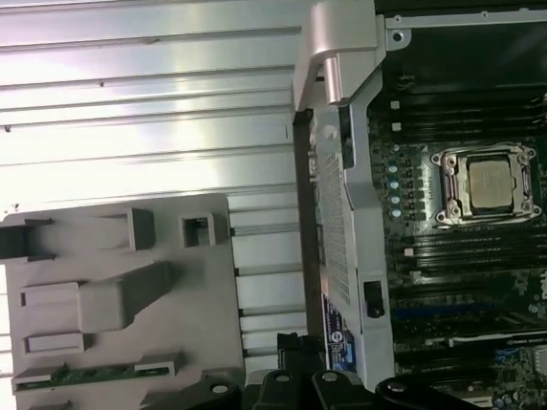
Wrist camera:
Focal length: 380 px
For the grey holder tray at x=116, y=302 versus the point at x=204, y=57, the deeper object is the point at x=204, y=57.
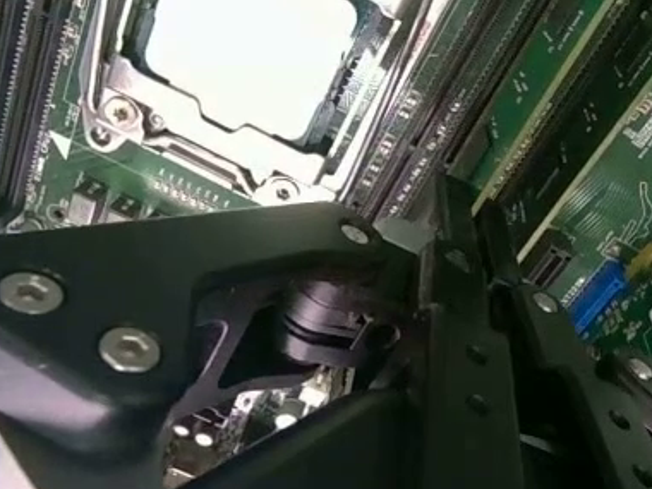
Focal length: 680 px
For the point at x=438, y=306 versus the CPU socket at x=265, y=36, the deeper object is the CPU socket at x=265, y=36.
